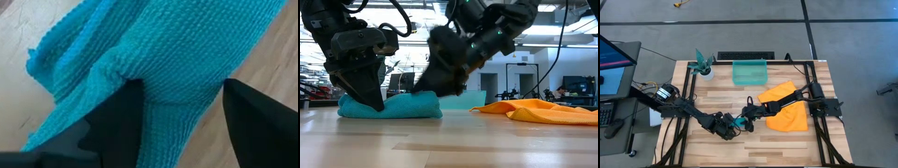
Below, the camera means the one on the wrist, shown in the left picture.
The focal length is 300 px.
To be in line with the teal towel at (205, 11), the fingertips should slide 6 millimeters right.
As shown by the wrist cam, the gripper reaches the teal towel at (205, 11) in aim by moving up.
